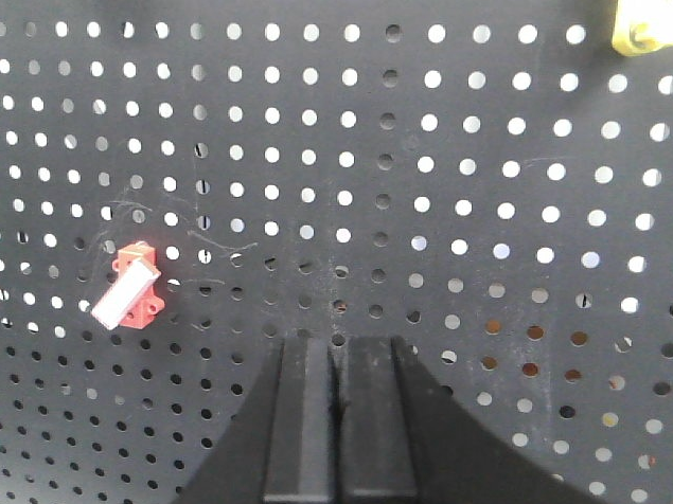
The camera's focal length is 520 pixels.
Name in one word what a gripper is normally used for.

Grasping

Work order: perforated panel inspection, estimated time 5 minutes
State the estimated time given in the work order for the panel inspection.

The estimated time is 5 minutes.

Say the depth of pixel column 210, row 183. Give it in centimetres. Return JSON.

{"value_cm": 23.1}

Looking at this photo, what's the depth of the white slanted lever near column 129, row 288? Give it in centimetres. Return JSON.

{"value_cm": 23.5}

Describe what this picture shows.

A dark gripper points at a black perforated panel that has a red piece with a slanted whitish bar on the left and part of a yellow piece at the top right.

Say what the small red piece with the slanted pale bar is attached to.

It is attached to the dark panel full of holes.

